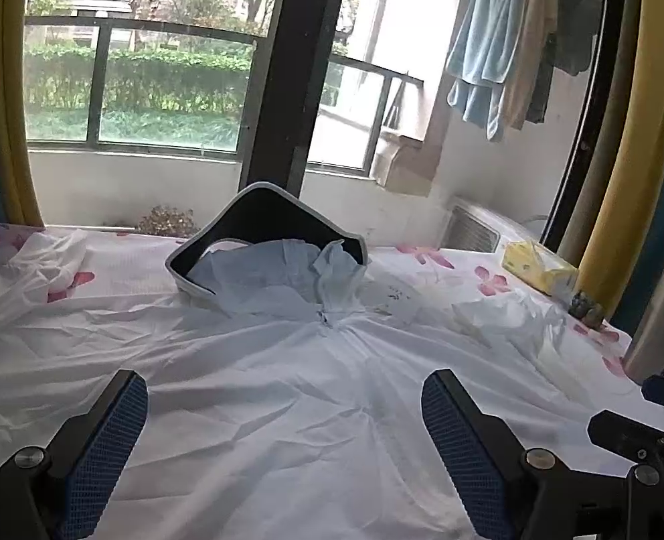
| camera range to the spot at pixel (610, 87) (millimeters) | 712 |
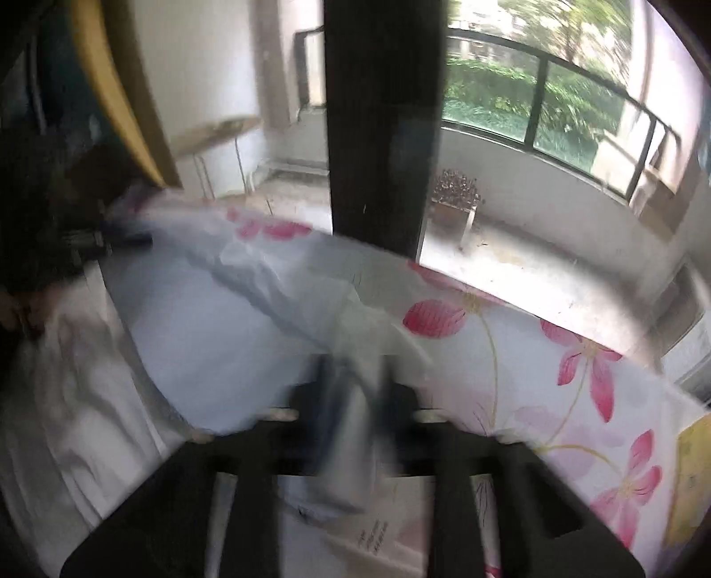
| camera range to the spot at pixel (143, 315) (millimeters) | 176 |
